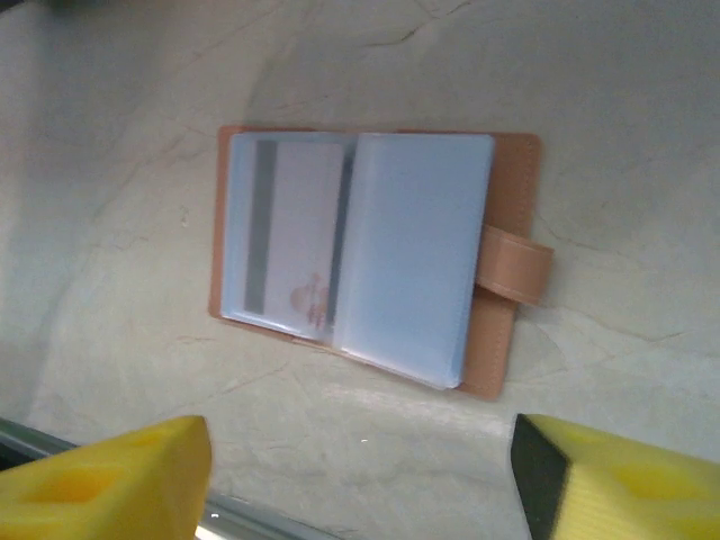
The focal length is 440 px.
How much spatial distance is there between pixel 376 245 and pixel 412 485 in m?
0.11

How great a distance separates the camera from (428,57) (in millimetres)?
182

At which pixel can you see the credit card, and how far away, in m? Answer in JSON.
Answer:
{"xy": [295, 231], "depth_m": 0.209}

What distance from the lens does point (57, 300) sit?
1.091ft

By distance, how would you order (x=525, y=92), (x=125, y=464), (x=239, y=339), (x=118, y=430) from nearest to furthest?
(x=125, y=464)
(x=525, y=92)
(x=239, y=339)
(x=118, y=430)

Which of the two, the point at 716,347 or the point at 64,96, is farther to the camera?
the point at 64,96

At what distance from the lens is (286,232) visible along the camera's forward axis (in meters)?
0.21

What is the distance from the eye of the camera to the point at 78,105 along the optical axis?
303 mm

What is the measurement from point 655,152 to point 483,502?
0.493 ft

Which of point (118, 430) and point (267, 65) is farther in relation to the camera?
point (118, 430)

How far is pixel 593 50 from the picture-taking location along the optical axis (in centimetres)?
15.4

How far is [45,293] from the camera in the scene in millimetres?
341

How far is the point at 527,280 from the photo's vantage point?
0.15 meters

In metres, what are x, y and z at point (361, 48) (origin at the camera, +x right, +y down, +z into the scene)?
(0.003, -0.100, 0.197)

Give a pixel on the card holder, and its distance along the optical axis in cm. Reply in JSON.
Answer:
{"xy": [377, 259], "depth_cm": 18.3}

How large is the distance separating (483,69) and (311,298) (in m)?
0.12

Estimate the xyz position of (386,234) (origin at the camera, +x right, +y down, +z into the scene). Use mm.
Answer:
(13, -15, 180)

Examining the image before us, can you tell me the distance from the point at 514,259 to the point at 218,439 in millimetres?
200

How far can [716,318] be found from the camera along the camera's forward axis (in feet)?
0.47
